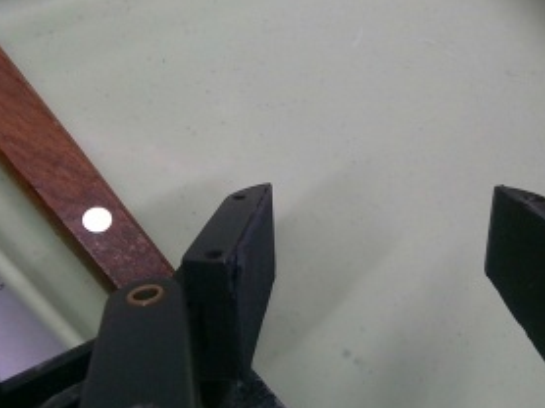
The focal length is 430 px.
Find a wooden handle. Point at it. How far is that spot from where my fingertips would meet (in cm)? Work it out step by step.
Where the fingertips would meet: at (377, 219), depth ≈ 11.2 cm
Wooden handle: at (49, 161), depth ≈ 9.3 cm
Ahead = object depth - fingertip depth = 9.3 - 11.2 = -1.9 cm
Right of the fingertips ≈ -7.4 cm
Down from the fingertips ≈ -1.3 cm
Distance = √(ahead² + right² + down²) = √((-1.9)² + (-7.4)² + (-1.3)²) = 7.7 cm
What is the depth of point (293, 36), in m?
0.155
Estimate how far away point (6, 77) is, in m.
0.096
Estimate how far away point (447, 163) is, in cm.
16.4
